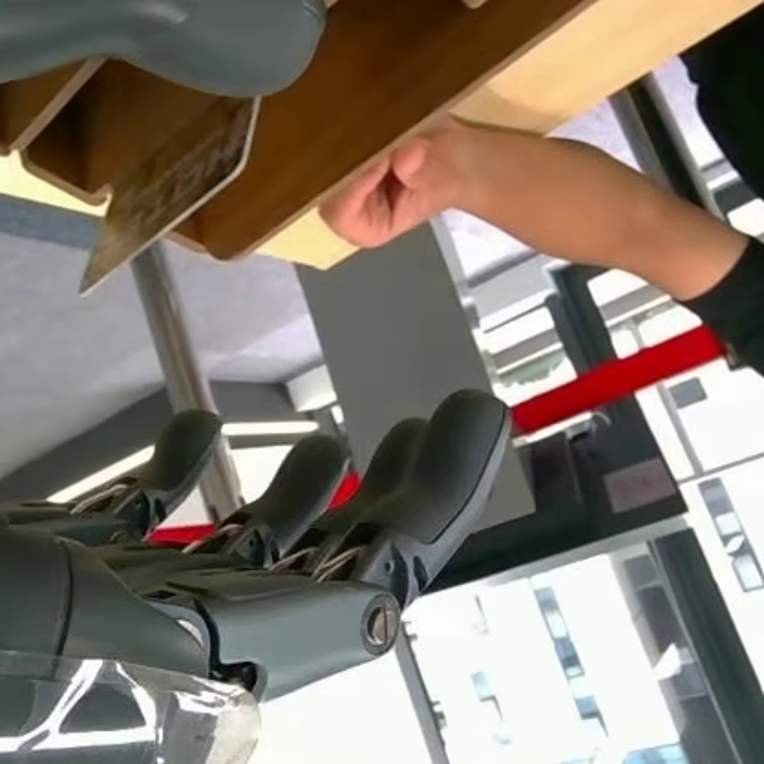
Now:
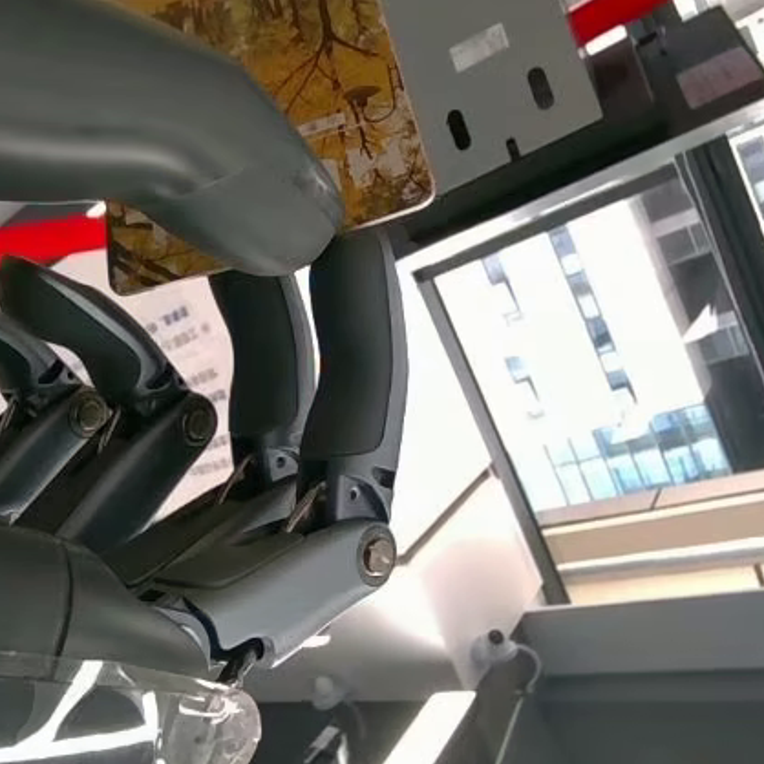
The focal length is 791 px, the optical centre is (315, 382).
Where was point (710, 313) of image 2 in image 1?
[674, 648]
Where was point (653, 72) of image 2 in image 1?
[583, 470]
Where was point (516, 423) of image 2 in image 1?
[480, 749]
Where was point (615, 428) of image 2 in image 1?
[586, 763]
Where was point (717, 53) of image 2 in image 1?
[639, 462]
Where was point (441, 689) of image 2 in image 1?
out of view
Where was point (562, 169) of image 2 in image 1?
[501, 548]
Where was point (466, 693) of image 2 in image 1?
out of view
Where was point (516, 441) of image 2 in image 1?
out of view
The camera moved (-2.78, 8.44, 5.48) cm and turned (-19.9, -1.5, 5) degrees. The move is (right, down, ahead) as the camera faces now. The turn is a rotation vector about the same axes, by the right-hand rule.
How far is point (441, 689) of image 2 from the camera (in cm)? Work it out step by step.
Same point in image 1: out of view, so can't triangulate
Estimated depth ≈ 328.4 cm
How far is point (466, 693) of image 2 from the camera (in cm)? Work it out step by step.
Same point in image 1: out of view, so can't triangulate
Estimated depth ≈ 326.1 cm
